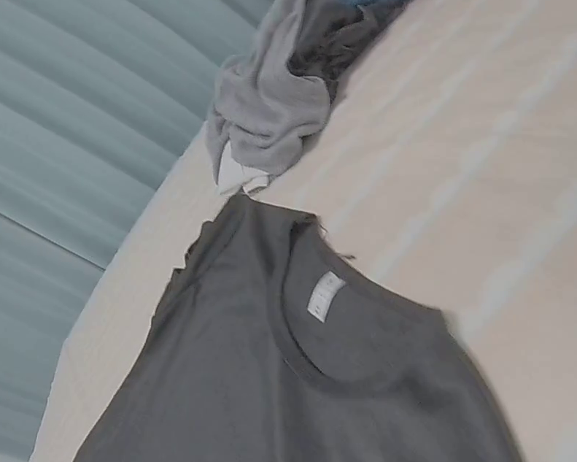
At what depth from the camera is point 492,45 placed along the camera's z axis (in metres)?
0.28

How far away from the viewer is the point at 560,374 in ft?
0.38

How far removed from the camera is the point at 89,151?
1.48 m

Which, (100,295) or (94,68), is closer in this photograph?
(100,295)

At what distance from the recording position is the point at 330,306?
0.24 metres

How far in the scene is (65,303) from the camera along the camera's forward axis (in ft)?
5.40

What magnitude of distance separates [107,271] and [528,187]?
144.8 cm

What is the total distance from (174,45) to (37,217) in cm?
90.1

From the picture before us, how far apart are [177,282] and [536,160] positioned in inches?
14.97

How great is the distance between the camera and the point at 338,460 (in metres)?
0.16

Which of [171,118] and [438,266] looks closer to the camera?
[438,266]

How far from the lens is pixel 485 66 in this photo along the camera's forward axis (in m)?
0.28

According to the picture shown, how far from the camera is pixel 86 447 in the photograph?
456 mm

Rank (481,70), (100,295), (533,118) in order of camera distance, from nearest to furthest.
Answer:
(533,118) < (481,70) < (100,295)

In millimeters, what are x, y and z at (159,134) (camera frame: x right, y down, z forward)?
(-514, -406, 1538)

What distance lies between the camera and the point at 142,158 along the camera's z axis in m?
1.55

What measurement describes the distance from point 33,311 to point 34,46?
1.18 m

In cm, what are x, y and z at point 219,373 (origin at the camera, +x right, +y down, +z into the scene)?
(-5.7, 11.3, 28.9)

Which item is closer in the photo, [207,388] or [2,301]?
[207,388]

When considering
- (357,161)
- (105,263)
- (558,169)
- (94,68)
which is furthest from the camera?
(105,263)

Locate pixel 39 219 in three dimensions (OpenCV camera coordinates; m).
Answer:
(-1.074, -0.107, 1.501)

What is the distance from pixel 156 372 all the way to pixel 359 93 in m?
0.38

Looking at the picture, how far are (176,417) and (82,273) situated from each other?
157.1 cm
